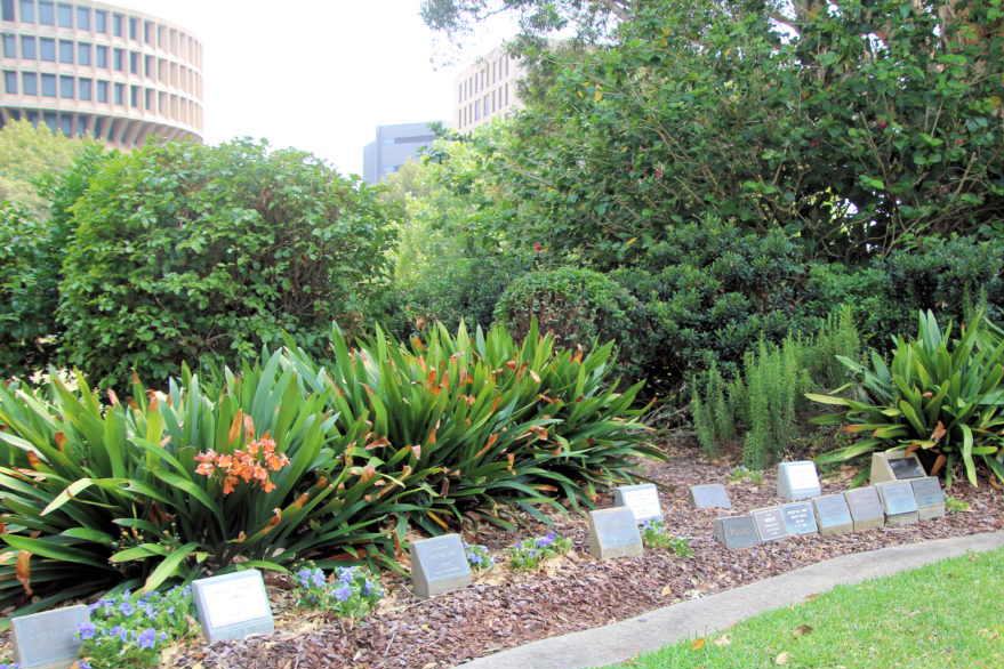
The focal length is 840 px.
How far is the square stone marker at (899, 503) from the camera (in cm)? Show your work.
Edge pixels: (892, 481), (904, 526)
Real size parallel to the image plane ≈ 30.2 cm
Size in the image = √((904 − 892)² + (526 − 481)²) = 47 px
Depth = focal length × real size / size in the image = 840 × 30.2 / 47 = 539.7 cm
